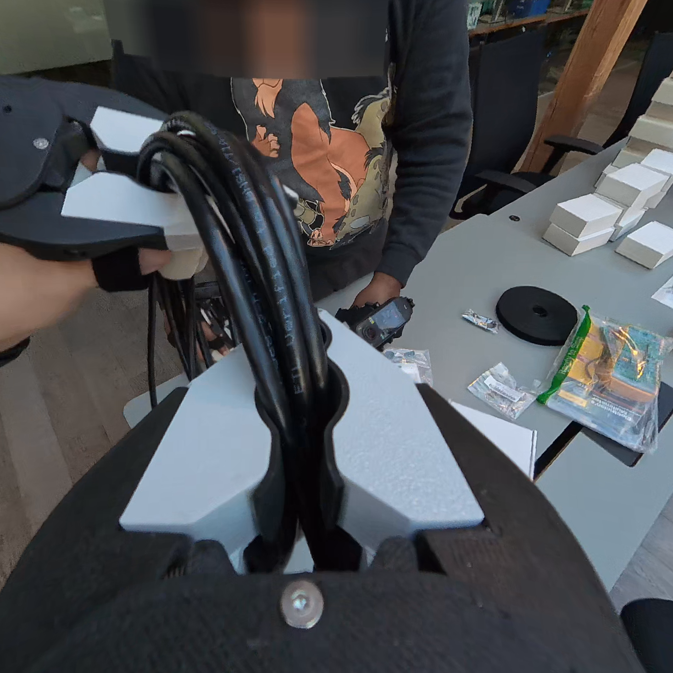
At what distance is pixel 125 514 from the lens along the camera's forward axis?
0.202 ft

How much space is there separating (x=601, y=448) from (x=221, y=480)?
865 millimetres

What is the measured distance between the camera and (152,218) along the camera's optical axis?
0.15 meters

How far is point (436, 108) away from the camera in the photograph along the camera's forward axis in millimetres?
604

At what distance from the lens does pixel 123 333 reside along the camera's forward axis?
5.869 ft

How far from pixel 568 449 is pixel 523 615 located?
2.656ft

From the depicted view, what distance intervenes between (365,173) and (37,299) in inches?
24.17

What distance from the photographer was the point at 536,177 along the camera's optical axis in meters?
1.89

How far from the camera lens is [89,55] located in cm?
167.4

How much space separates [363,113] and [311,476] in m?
0.65

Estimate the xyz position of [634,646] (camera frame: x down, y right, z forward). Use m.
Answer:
(0.593, 0.562, 0.741)

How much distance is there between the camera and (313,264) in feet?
2.65

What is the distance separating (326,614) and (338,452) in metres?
0.03

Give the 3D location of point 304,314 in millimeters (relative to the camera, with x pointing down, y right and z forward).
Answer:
(-5, -9, 92)

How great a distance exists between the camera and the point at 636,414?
0.75m

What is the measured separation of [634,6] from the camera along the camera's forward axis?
6.257ft

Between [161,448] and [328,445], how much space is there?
36mm

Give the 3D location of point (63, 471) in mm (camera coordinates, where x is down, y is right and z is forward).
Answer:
(515, -1049, 1313)
